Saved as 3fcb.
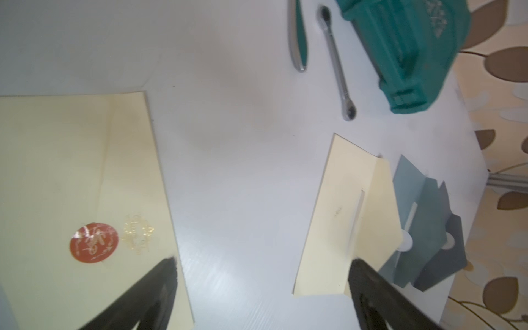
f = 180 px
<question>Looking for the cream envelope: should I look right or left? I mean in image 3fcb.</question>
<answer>right</answer>
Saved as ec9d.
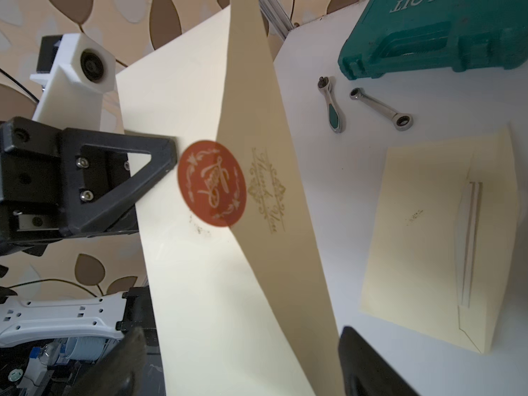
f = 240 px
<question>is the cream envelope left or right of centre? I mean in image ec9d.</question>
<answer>right</answer>
